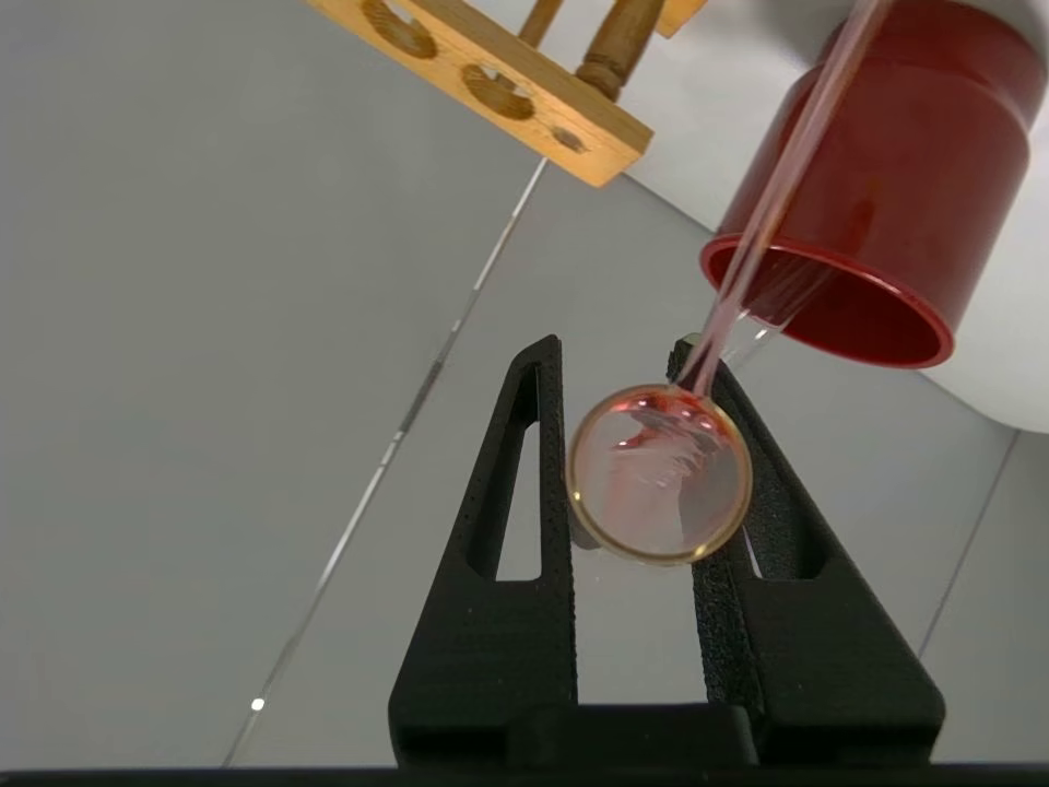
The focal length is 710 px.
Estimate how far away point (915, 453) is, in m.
0.512
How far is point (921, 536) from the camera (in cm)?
52.0
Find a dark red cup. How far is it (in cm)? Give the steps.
Pixel: (874, 197)
Edges: (821, 143), (999, 228)
Size in pixels = sqrt((999 - 821)^2 + (228 - 143)^2) = 197 px
Physical size ≈ 5.8 cm
Distance = focal length * physical size / size in pixels = 710 * 5.8 / 197 = 20.9 cm
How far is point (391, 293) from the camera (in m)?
0.391
